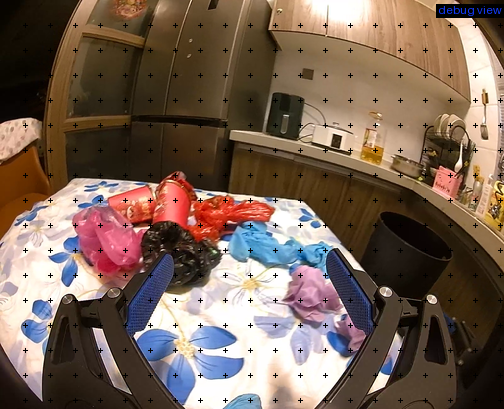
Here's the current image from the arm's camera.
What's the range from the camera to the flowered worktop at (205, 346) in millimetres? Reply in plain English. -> It's roughly 142 mm from the lens.
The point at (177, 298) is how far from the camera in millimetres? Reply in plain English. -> The point at (177, 298) sits about 186 mm away.
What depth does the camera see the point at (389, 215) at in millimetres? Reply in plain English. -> The depth is 403 mm.
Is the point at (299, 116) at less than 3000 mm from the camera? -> Yes.
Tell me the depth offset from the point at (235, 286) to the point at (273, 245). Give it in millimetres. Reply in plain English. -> Just about 46 mm.
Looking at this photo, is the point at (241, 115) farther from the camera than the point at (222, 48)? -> Yes.
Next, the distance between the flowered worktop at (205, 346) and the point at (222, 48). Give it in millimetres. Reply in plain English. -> Around 1026 mm.
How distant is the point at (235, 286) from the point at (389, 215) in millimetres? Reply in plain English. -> About 428 mm apart.
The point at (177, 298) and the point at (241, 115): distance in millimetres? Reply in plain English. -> It comes to 1002 mm.
